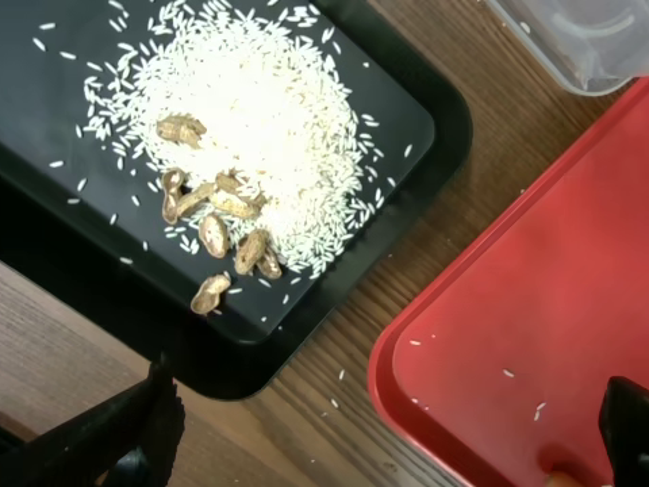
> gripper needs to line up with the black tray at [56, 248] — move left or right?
Left.
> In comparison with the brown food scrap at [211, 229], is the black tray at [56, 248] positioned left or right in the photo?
Left.
